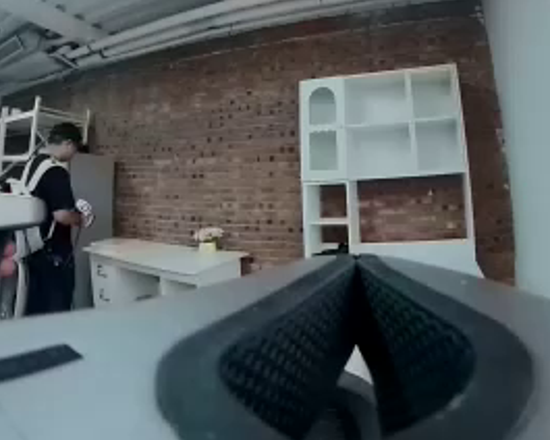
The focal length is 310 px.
The distance between the lens and pixel x=156, y=65 is 9.1ft.
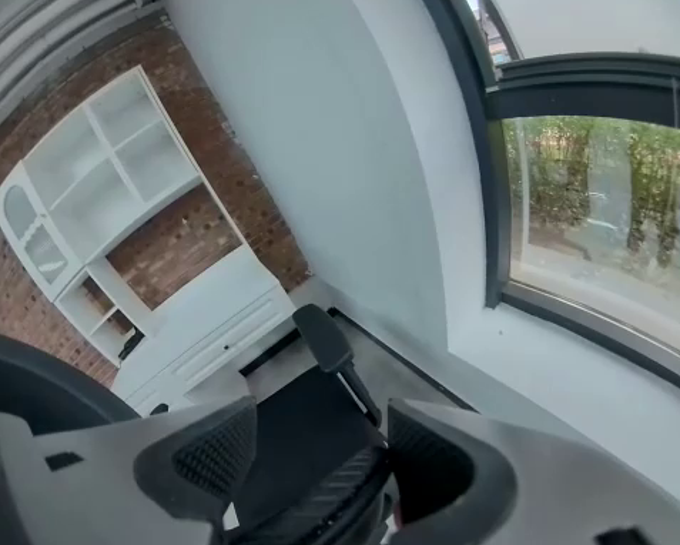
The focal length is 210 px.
The distance between the lens and pixel x=251, y=110 is 2.5ft.
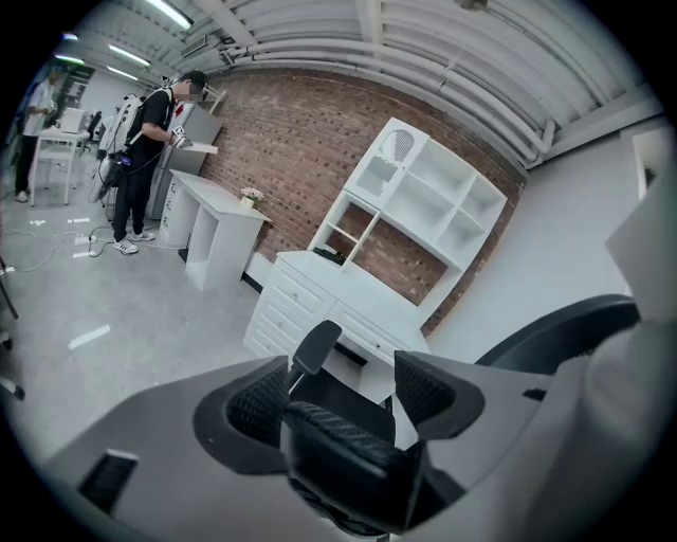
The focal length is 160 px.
The distance between the lens and the desk seen at x=348, y=308 is 2.5ft.
